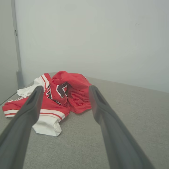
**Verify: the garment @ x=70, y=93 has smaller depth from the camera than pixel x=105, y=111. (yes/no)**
No.

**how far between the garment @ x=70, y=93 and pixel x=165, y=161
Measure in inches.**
9.6

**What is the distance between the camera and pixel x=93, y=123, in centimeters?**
29.0

